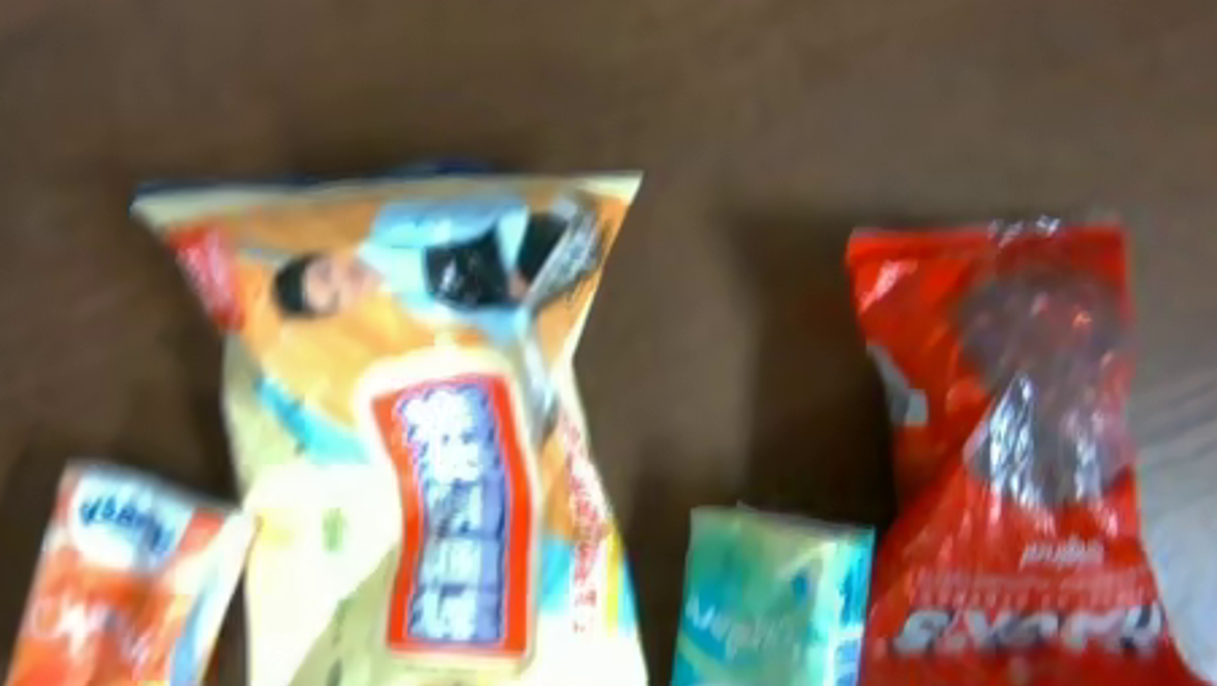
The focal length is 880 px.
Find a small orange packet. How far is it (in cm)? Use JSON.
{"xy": [120, 595], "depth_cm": 24.7}
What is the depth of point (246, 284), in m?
0.224
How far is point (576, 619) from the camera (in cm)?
25.1
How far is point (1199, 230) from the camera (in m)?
0.306
